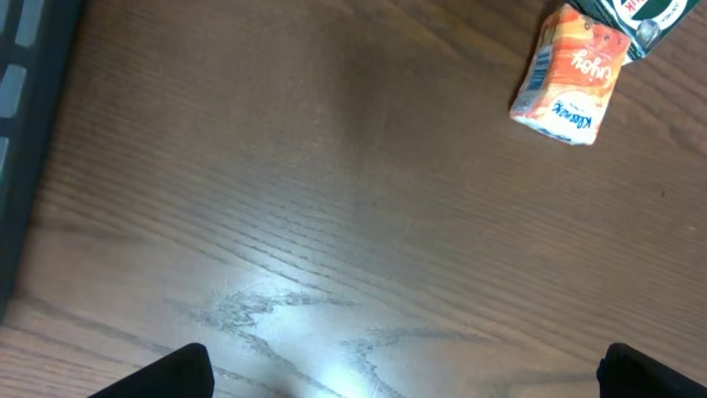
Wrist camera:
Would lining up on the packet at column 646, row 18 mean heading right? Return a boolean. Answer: True
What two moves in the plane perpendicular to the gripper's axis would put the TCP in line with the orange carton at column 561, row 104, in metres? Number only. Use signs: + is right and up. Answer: +0.100, +0.029
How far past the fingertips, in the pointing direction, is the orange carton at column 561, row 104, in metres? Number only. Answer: 0.188
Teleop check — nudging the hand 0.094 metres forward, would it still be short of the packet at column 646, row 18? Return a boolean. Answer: True
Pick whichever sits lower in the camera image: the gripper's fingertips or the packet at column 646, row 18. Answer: The gripper's fingertips
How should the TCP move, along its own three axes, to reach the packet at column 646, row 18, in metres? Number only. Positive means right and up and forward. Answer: +0.156, +0.078, +0.216
